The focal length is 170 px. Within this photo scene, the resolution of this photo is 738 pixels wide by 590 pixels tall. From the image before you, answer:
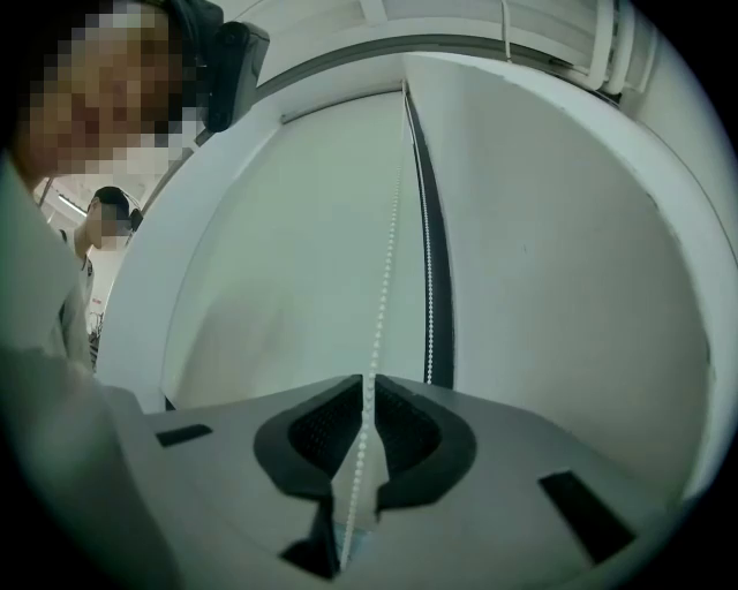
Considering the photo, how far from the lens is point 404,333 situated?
0.220 meters

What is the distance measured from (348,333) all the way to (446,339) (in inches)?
5.11

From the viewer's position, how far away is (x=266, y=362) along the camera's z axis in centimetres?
25.0

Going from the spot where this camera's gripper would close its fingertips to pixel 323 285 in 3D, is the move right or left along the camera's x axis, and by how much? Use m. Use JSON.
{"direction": "left", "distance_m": 0.068}

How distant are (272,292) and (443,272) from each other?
0.944ft

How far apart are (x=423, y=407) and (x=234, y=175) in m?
0.941

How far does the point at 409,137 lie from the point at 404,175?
186mm

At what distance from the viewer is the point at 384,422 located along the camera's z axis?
8.9cm

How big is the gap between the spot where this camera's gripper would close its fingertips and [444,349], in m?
0.140

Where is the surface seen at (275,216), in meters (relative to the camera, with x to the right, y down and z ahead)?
(-0.228, -0.183, 0.367)

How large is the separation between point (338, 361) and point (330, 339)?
0.108 ft

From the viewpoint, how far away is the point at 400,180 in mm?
316

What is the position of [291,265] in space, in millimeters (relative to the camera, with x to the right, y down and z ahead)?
(-145, -50, 302)

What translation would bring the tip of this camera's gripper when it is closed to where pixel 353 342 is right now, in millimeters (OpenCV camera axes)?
(-16, 15, 123)

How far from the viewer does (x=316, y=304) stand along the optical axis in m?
0.263

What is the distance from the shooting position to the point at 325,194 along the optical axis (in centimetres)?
35.0

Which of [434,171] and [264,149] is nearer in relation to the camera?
[434,171]

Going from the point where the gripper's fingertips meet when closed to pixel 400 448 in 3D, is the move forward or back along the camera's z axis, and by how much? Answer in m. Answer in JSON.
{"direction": "back", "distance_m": 0.032}

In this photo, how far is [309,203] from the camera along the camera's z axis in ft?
1.152

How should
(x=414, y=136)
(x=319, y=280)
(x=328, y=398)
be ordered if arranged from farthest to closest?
(x=414, y=136) > (x=319, y=280) > (x=328, y=398)

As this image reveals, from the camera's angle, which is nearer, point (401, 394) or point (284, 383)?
point (401, 394)

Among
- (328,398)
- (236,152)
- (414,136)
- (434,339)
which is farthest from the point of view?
(236,152)

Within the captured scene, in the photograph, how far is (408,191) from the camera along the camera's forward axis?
0.300 meters

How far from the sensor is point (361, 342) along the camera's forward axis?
227 millimetres

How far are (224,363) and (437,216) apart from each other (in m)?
0.480

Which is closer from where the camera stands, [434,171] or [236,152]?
[434,171]

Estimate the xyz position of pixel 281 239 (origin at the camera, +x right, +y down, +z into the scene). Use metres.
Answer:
(-0.184, -0.112, 0.333)
